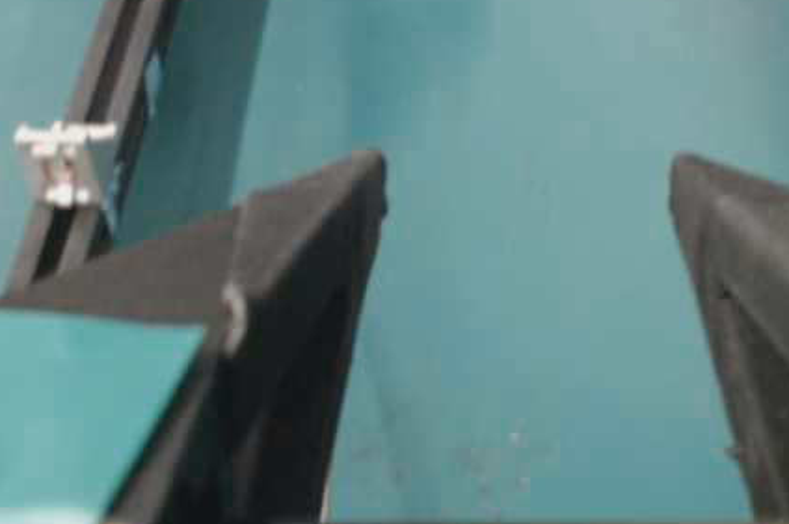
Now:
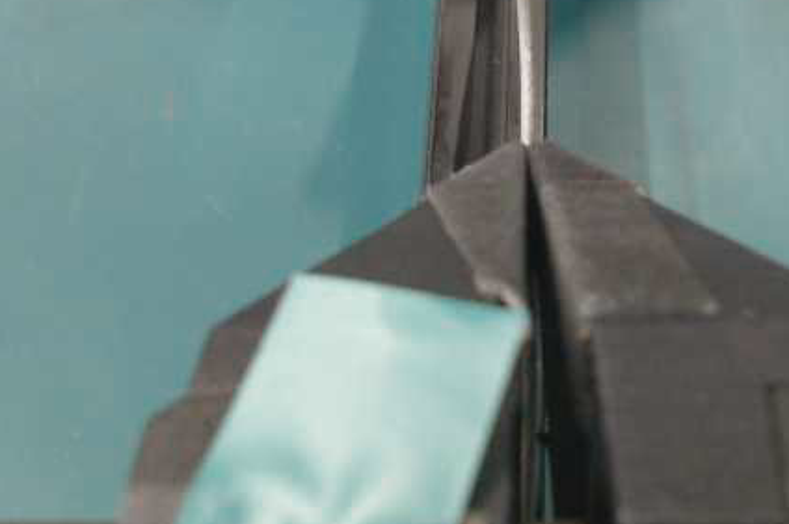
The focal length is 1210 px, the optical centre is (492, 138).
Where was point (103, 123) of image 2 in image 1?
out of view
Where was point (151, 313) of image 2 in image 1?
out of view
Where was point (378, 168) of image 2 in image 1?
hidden
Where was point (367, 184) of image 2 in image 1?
out of view
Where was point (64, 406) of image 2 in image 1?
out of view
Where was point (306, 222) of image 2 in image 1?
out of view
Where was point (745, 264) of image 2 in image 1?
on the gripper
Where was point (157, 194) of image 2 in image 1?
out of view
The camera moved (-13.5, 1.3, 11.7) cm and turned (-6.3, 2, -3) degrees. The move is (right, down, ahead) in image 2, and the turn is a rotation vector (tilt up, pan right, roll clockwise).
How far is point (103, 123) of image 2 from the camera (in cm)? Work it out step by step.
Match in image 1: out of view, so can't triangulate
Depth: about 23.4 cm
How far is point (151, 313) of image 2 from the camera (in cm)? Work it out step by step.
Match in image 1: out of view, so can't triangulate
Depth: about 21.3 cm
